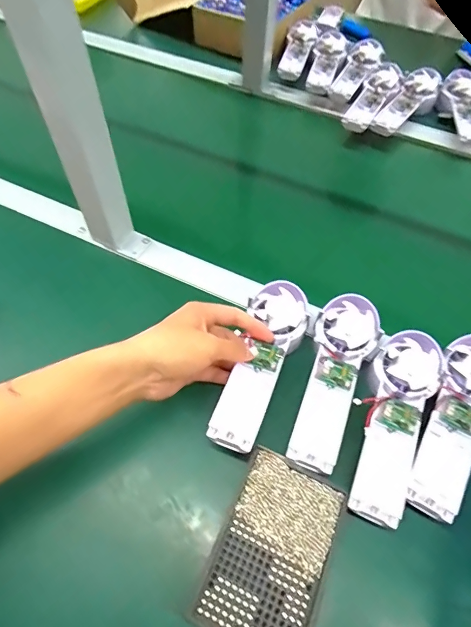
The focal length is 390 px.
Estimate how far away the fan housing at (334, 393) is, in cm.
38.2
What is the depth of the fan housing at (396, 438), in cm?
36.0
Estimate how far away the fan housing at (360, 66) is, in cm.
71.3
